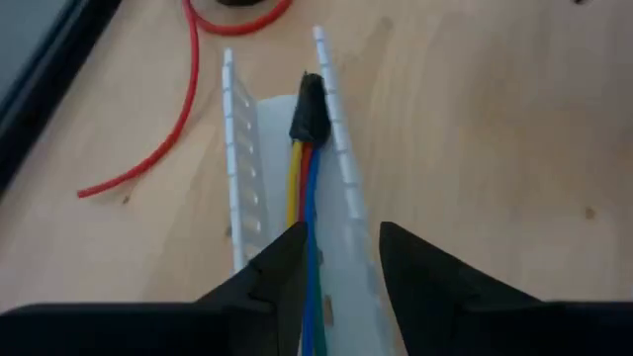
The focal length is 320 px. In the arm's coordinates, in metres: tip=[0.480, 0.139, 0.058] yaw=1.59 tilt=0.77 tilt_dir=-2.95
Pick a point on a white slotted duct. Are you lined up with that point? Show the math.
White slotted duct: at (247, 169)
Spot straight below the gripper: (357, 259)
Error right in the image ≈ -0.052 m
Error up in the image ≈ 0.045 m
Image right, in the arm's axes = (cos(yaw), sin(yaw)) = (cos(1.59), sin(1.59)) = (-0.019, 1.000)
Image up, in the arm's axes = (-sin(yaw), cos(yaw)) = (-1.000, -0.019)
Move = error right × image right + error up × image up = -0.052 × (-0.019, 1.000) + 0.045 × (-1.000, -0.019) = (-0.044, -0.053) m
New position = tip + move = (0.480, 0.139) + (-0.044, -0.053) = (0.436, 0.086) m
Distance to move = √((-0.044)² + (-0.053)²) = 0.069 m
Lined up (within 0.02 m)? 0.069 ≥ 0.02, so no
